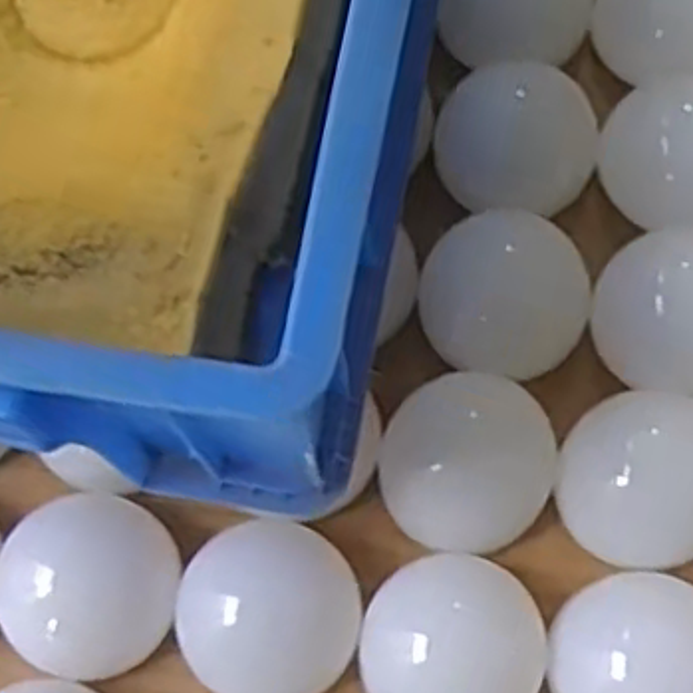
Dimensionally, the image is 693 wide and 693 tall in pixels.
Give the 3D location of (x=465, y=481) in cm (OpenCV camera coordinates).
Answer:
(4.3, 4.9, 40.4)

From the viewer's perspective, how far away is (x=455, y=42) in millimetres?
483

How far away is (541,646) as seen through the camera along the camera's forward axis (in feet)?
1.277

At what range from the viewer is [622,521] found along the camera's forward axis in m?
0.395

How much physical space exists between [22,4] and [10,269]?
0.358ft

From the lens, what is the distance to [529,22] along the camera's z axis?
0.476m

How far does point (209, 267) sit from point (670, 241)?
0.179 m

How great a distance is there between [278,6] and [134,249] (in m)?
0.104

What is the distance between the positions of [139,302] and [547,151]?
187 mm

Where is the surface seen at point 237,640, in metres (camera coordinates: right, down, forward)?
(-0.038, 0.102, 0.385)

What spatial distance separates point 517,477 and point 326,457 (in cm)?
8.2

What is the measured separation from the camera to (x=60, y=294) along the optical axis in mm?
370

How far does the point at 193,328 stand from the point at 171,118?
0.273ft

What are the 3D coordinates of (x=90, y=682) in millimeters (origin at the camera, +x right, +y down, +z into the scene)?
(-92, 120, 397)

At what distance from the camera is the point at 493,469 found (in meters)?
0.407

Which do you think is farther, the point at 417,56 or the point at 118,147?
the point at 417,56

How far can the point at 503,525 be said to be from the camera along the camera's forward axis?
0.407 metres

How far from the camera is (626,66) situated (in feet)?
1.546

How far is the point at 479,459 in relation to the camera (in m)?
0.406
